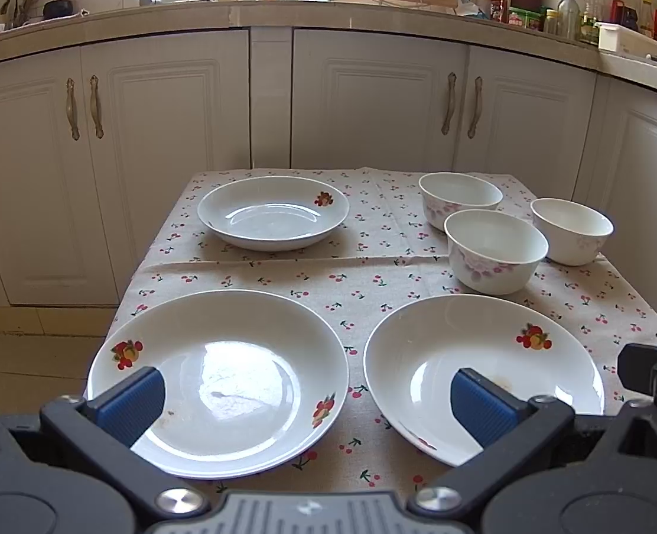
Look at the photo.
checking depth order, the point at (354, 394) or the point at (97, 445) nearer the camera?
the point at (97, 445)
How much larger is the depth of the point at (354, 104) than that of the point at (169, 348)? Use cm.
56.5 centimeters
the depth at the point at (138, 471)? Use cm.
6.5 centimeters
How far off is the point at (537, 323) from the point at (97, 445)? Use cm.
35.1 centimeters
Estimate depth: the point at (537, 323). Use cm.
34.4 centimeters
